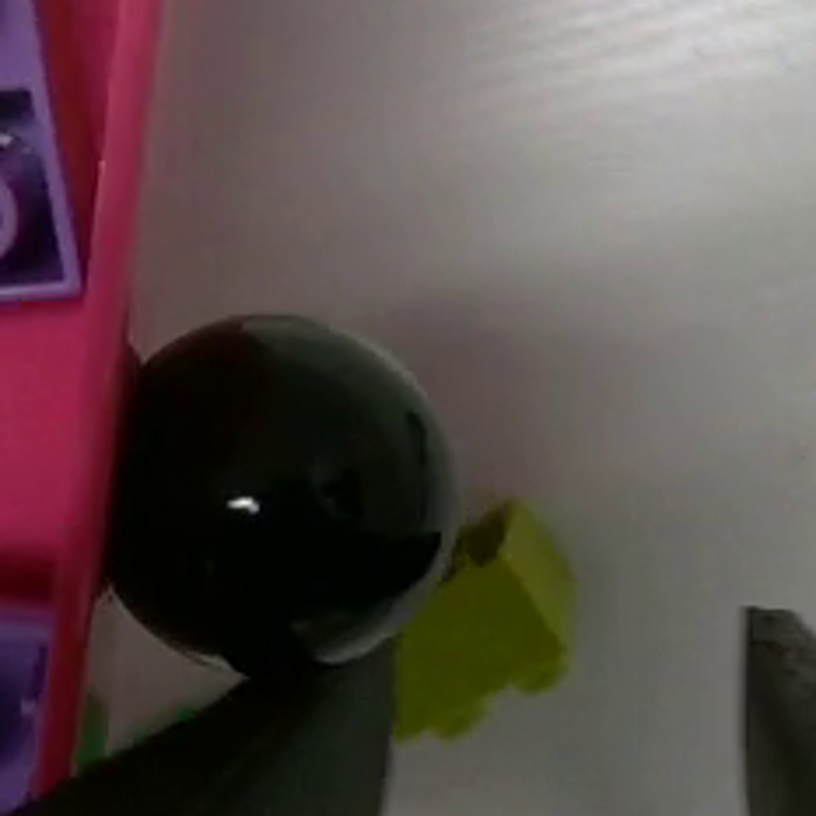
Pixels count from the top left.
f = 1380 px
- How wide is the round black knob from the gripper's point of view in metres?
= 0.028
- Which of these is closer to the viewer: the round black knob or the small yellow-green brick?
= round black knob
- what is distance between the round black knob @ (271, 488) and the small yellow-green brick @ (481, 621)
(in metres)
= 0.109
